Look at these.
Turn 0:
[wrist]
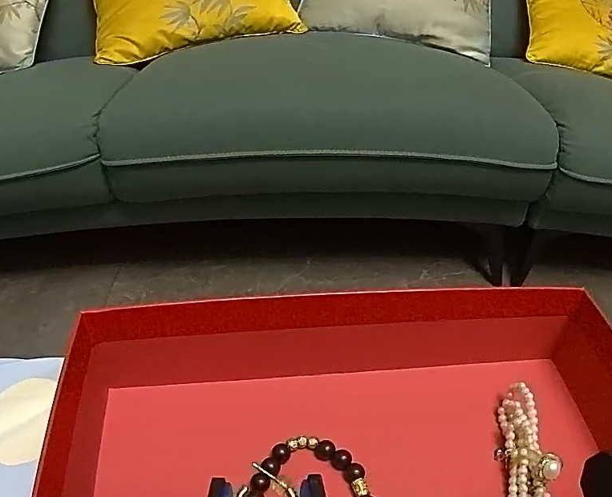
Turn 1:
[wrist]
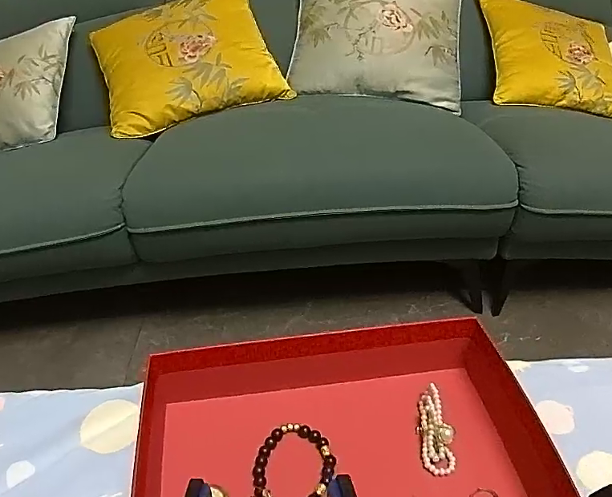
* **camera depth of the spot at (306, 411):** 33 cm.
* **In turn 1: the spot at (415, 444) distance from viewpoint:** 31 cm.
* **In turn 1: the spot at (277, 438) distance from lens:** 31 cm.
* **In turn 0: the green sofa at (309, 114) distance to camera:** 69 cm.
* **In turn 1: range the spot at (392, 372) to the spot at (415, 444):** 6 cm.
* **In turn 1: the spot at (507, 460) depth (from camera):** 29 cm.
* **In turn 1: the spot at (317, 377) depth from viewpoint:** 35 cm.
